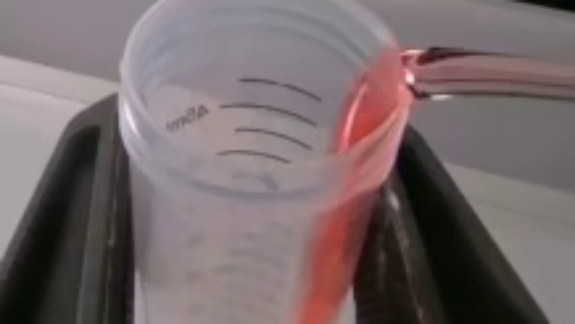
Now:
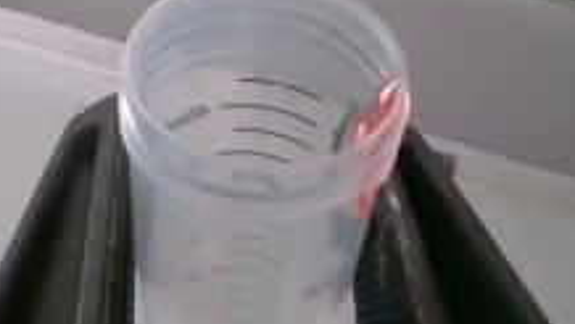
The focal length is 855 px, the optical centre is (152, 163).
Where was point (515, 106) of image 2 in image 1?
[508, 123]
